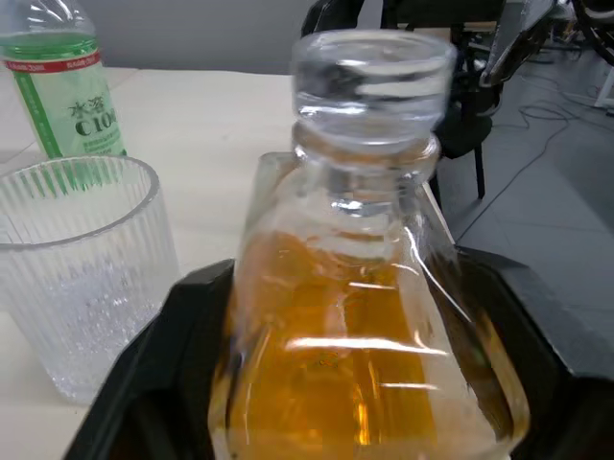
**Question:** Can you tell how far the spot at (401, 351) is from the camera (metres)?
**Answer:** 0.072 metres

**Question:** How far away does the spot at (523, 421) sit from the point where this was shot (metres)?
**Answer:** 0.064 metres

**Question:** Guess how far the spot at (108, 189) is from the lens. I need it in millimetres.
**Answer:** 171 millimetres

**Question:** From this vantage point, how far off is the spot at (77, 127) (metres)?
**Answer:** 0.275 metres

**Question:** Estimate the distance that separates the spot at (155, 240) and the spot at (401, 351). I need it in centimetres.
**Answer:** 11.1 centimetres

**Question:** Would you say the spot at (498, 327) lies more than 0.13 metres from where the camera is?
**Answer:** no

